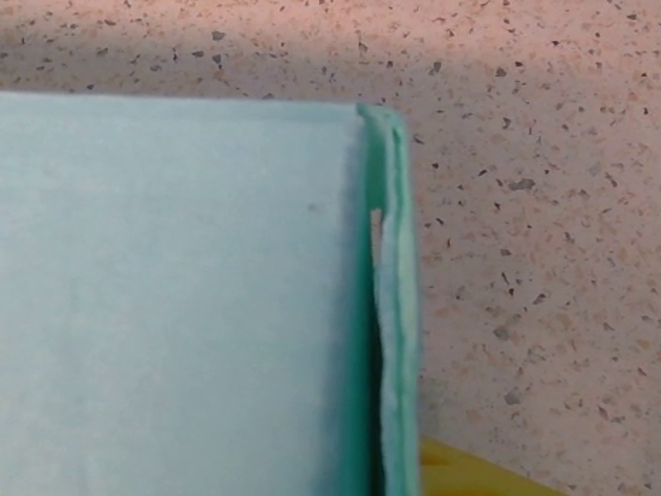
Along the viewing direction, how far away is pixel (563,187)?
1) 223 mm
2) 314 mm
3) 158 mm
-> 3)
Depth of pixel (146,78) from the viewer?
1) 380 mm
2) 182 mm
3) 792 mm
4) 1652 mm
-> 2)
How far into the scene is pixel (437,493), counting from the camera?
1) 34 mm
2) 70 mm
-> 2)
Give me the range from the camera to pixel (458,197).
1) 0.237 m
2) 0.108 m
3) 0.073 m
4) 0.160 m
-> 4)
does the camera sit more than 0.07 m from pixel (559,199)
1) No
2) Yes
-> 2)
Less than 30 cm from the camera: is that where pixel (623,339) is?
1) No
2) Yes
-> 2)
